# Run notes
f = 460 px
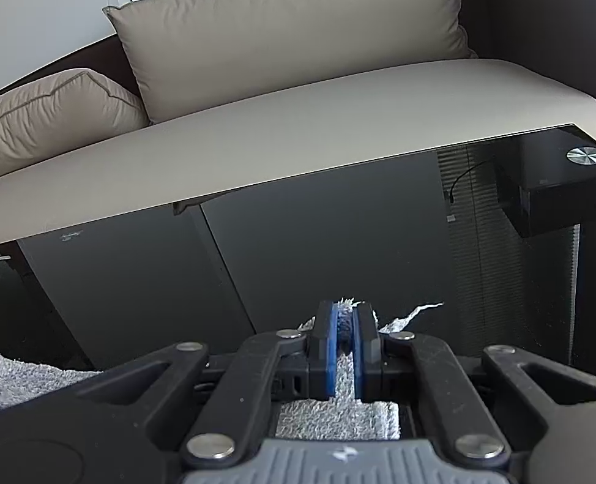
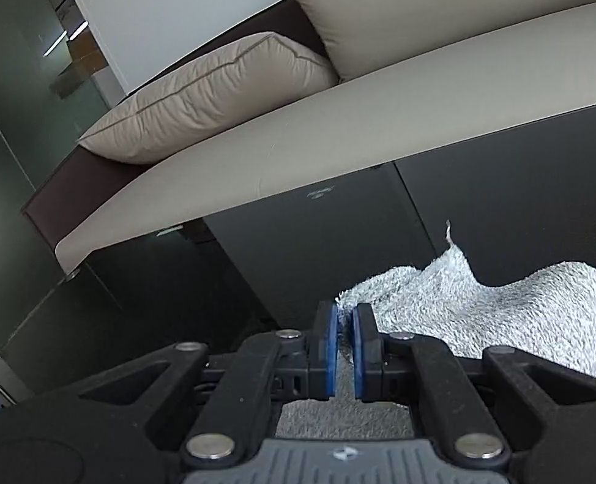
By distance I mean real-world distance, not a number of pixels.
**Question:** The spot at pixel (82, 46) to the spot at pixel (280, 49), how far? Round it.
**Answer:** Looks like 303 cm.

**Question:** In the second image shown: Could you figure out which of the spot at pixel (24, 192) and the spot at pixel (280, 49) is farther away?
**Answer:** The spot at pixel (24, 192) lies farther out.

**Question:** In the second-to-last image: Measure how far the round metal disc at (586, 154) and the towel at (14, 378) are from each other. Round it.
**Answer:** That's roughly 51 cm.

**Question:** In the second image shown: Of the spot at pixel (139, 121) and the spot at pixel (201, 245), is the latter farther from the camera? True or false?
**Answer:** False

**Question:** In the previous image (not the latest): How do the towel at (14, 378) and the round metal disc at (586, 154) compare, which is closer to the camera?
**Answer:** It looks like the towel is nearer.

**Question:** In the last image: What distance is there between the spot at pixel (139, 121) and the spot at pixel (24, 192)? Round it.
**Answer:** Roughly 196 cm.

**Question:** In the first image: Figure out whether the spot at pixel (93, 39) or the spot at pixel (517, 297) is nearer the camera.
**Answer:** I'd say the spot at pixel (517, 297).

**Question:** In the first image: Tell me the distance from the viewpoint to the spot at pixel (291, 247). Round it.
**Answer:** Maybe 35 cm.

